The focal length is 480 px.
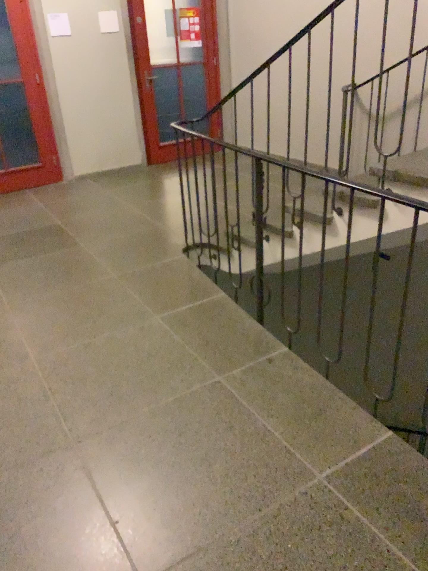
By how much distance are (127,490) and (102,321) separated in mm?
1213

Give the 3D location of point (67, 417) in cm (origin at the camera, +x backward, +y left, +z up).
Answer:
(-203, 62, -59)

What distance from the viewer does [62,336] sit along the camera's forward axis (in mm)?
2605

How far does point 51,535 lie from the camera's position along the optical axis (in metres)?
1.55

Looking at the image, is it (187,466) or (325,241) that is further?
(325,241)

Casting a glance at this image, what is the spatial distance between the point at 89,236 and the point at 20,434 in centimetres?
223

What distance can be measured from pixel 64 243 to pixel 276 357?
2.24 m

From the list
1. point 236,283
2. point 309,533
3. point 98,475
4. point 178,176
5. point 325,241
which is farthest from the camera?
point 178,176

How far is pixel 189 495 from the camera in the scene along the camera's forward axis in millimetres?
1651

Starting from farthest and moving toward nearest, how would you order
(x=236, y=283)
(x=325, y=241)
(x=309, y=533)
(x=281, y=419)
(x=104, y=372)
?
(x=236, y=283), (x=325, y=241), (x=104, y=372), (x=281, y=419), (x=309, y=533)

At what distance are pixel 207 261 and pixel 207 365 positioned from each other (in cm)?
113

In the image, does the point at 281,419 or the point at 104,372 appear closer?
the point at 281,419

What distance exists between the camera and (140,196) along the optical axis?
16.0 feet

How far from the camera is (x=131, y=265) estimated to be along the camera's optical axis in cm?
338

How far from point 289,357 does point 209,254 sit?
126 cm

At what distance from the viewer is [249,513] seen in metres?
1.58

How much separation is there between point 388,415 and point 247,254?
154 centimetres

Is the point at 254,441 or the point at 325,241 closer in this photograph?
the point at 254,441

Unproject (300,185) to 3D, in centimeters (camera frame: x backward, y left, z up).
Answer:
(-224, -41, 44)

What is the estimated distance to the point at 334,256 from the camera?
2.69 m

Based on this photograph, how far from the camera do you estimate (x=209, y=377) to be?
2.24 m

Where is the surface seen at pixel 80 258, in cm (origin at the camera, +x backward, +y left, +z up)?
(-355, 99, 15)

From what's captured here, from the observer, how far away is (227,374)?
2250 millimetres
